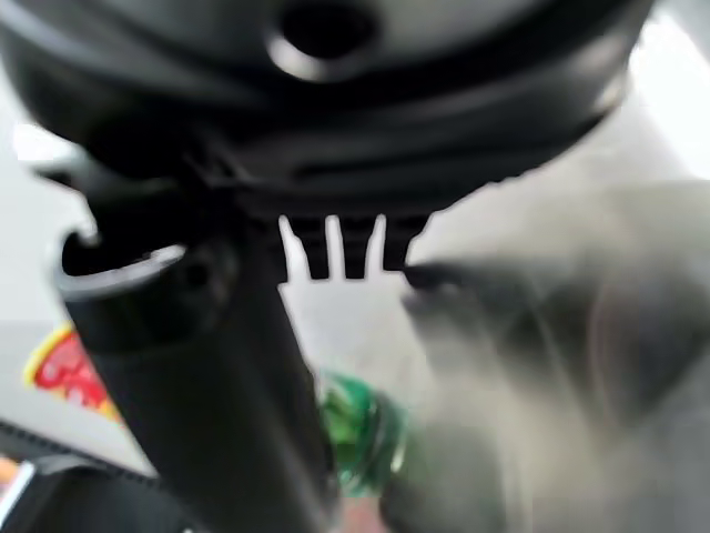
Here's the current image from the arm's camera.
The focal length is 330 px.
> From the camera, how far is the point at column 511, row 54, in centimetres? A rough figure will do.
4cm
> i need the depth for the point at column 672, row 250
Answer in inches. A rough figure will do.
7in
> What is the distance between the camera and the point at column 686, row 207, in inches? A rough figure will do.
7in
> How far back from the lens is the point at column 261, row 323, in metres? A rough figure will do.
0.07m
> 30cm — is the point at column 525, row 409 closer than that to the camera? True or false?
true
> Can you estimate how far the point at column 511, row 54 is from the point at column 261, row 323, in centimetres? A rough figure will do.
6cm
